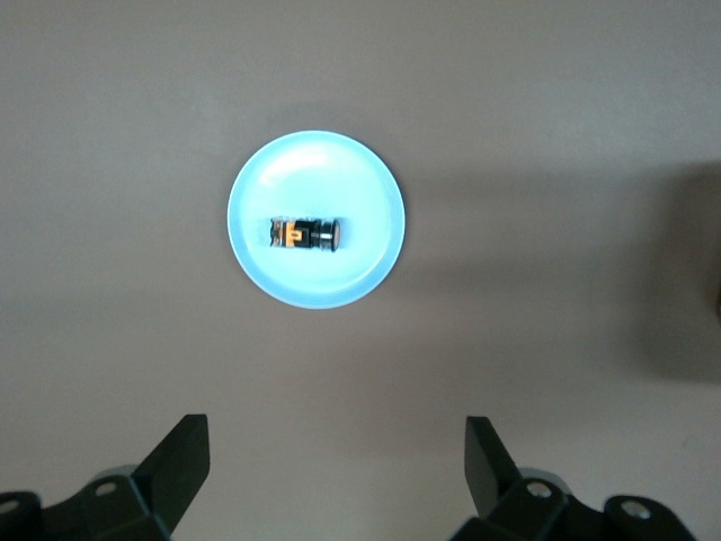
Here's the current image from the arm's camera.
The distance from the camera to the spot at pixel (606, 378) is 51.8 cm.
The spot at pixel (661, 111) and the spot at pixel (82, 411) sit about 73.8 cm from each other.
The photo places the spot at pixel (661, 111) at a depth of 44.5 cm.
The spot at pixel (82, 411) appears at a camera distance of 53.1 cm.
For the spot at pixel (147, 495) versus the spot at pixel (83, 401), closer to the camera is the spot at pixel (147, 495).
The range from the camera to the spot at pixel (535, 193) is 46.6 cm.
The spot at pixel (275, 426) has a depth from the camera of 53.5 cm.
